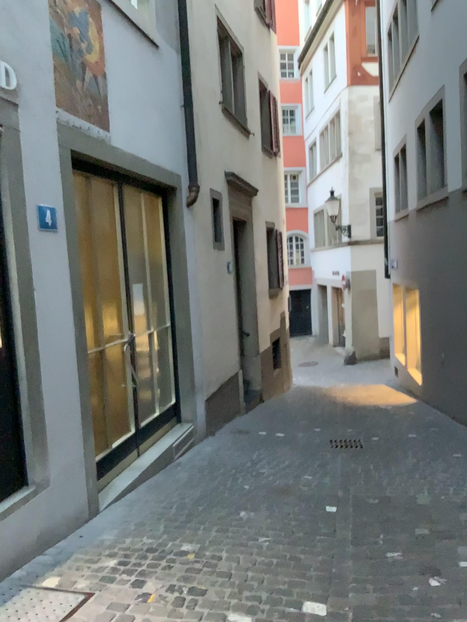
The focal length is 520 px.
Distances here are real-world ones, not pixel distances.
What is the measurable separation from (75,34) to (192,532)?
3.50 metres

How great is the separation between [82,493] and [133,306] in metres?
1.77

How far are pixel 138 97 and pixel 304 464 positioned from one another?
3.66 m

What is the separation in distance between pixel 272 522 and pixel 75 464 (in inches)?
54.2

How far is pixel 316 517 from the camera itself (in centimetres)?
363

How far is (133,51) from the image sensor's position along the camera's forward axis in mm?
4594

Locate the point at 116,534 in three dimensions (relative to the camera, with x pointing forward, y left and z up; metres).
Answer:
(3.33, 0.74, -1.47)

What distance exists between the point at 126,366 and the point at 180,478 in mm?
1066

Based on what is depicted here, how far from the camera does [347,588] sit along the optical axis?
2686mm

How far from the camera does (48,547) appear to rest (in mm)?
3148

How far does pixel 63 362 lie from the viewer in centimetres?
337

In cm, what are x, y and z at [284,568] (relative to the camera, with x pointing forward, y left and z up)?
(289, -29, -146)

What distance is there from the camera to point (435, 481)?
4289mm

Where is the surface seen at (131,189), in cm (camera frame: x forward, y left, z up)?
(479, 93, 105)

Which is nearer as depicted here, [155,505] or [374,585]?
[374,585]

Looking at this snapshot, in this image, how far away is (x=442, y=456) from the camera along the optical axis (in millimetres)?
4906

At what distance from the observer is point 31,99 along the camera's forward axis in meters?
3.17

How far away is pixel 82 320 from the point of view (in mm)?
3887

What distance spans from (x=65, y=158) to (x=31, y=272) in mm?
944
